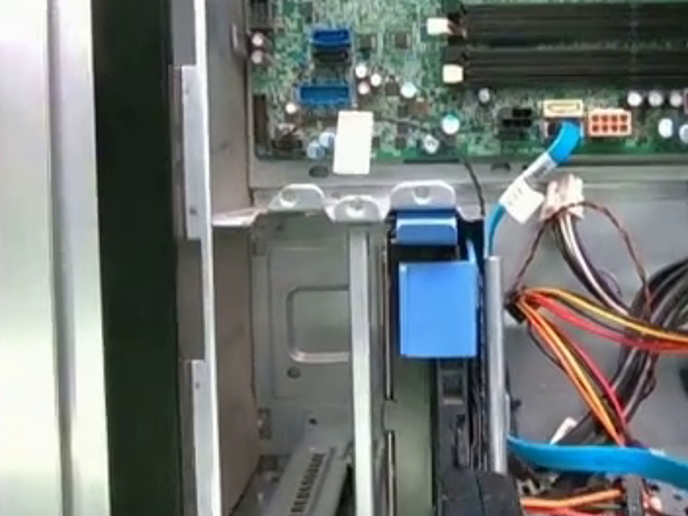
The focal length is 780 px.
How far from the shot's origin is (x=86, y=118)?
0.381 metres

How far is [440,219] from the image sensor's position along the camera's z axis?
0.207 m

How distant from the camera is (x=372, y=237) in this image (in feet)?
0.722

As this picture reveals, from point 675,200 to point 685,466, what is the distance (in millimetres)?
163

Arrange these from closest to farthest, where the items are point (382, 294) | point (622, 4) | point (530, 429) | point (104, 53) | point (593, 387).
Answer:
point (104, 53) < point (382, 294) < point (593, 387) < point (622, 4) < point (530, 429)

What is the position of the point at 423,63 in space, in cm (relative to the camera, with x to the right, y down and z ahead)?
(3.6, -8.8, 34.3)

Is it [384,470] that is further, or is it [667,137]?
[667,137]

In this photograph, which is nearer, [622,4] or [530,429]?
[622,4]

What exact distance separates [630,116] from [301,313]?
17.7 cm

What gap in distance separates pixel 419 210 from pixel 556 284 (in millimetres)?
167

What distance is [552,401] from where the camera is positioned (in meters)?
0.366

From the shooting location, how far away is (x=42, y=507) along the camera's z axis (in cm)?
40.3

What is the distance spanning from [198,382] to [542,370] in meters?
0.204

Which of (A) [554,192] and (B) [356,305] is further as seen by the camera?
(A) [554,192]

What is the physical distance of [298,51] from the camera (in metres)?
0.348

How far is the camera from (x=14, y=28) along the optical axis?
0.380 meters

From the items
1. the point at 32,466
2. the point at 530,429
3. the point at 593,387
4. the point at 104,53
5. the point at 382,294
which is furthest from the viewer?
the point at 32,466

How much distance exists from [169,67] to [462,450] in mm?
131

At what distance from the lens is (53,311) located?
0.392 m

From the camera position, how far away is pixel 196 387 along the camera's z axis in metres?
0.211

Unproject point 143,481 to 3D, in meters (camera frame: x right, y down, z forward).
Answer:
(-0.051, 0.057, 0.209)

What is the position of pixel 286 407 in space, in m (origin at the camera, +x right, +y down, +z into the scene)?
(-0.026, 0.071, 0.379)

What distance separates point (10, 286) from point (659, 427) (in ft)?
1.054
